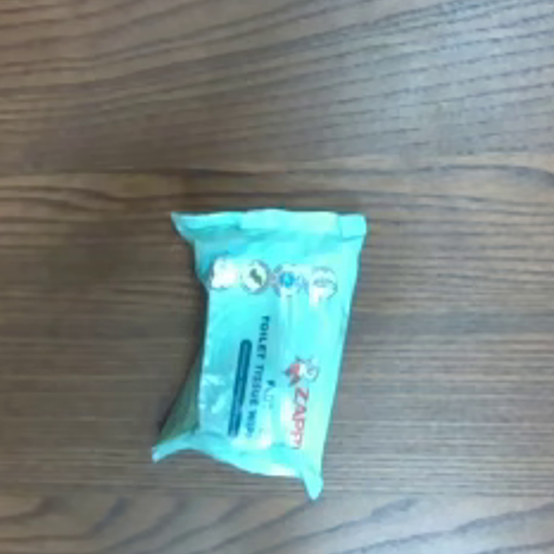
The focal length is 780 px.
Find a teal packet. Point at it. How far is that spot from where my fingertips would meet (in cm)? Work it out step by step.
Where the fingertips would meet: pixel (245, 534), depth ≈ 9.5 cm
Teal packet: pixel (277, 257), depth ≈ 34.3 cm
Ahead = object depth - fingertip depth = 34.3 - 9.5 = 24.8 cm
Right of the fingertips ≈ 1.2 cm
Down from the fingertips ≈ -3.5 cm
Total distance = sqrt(ahead^2 + right^2 + down^2) = sqrt(24.8^2 + 1.2^2 + (-3.5)^2) = 25.1 cm
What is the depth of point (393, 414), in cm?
36.6
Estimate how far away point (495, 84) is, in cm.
33.5
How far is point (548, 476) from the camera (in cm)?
36.5
